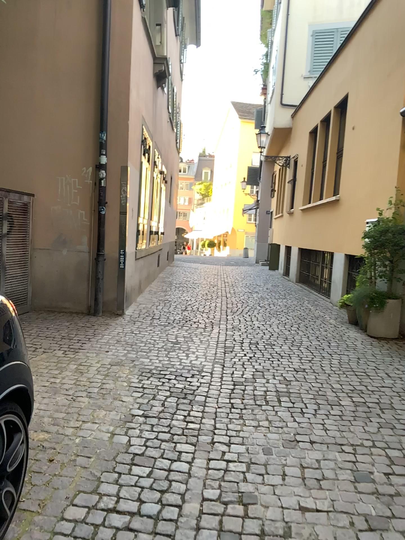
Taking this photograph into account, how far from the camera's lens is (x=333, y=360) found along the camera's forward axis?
4.63 m

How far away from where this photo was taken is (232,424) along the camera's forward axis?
3020 mm

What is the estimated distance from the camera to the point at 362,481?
7.80ft

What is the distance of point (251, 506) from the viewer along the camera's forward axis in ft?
6.96

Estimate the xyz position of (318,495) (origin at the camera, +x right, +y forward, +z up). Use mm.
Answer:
(579, 2223, -1147)

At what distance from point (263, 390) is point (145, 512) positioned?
1.83m

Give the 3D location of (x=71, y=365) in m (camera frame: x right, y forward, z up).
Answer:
(-1.16, 4.00, -0.90)

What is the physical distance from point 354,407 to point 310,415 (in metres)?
0.43

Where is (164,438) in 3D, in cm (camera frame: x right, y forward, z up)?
(-23, 275, -107)

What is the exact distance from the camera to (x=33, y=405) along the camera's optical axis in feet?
10.1

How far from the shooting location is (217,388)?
372 centimetres

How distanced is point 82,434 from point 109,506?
710 millimetres

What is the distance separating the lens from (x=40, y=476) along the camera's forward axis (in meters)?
2.24

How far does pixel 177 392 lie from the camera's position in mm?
3557

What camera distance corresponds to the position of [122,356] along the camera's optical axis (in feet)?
14.6
